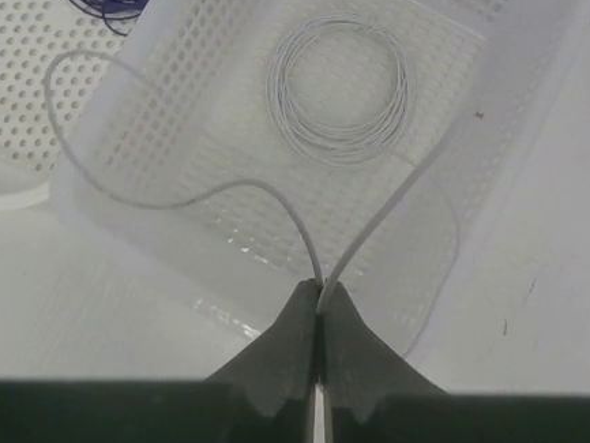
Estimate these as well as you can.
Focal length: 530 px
**Give me the depth of the spot at <346, 75>.
1: 23.5 centimeters
2: 96.2 centimeters
3: 47.6 centimeters**
3: 47.6 centimeters

**Give me the depth of the spot at <557, 217>.
1: 75.2 centimeters
2: 46.7 centimeters**
2: 46.7 centimeters

**Give me the depth of the spot at <205, 188>.
1: 155.6 centimeters
2: 84.3 centimeters
3: 45.6 centimeters
4: 24.7 centimeters**
3: 45.6 centimeters

**Give me the depth of the spot at <427, 423>.
1: 0.8 centimeters
2: 1.6 centimeters
3: 0.4 centimeters
4: 3.2 centimeters**
4: 3.2 centimeters

**Give me the depth of the spot at <55, 371>.
1: 96.9 centimeters
2: 64.7 centimeters
3: 28.8 centimeters
4: 43.2 centimeters**
4: 43.2 centimeters

**Give me the depth of the spot at <102, 240>.
1: 16.7 centimeters
2: 11.7 centimeters
3: 24.0 centimeters
4: 34.5 centimeters**
4: 34.5 centimeters

**Length of the straight line joining the spot at <102, 240> and the spot at <55, 371>?
1: 22.0 centimeters
2: 15.5 centimeters**
2: 15.5 centimeters

